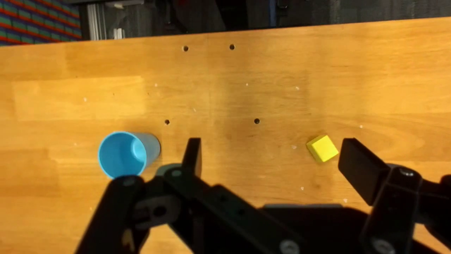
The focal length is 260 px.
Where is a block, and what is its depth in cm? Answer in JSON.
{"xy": [323, 148], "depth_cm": 42.8}
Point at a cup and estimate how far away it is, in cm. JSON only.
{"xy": [128, 153], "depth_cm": 48.9}
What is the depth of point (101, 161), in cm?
42.8
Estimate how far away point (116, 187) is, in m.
0.10
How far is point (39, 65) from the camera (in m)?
0.52
